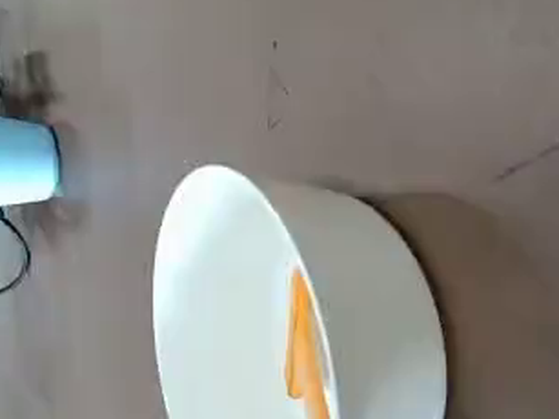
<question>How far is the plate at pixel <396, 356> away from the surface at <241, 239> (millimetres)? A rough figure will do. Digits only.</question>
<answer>79</answer>
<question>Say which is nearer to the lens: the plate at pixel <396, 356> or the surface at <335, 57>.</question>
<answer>plate at pixel <396, 356></answer>
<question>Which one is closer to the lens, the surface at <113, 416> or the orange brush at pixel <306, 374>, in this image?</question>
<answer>orange brush at pixel <306, 374></answer>
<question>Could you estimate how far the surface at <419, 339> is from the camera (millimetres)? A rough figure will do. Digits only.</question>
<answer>180</answer>
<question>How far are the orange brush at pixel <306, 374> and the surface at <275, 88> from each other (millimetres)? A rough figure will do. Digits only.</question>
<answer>115</answer>
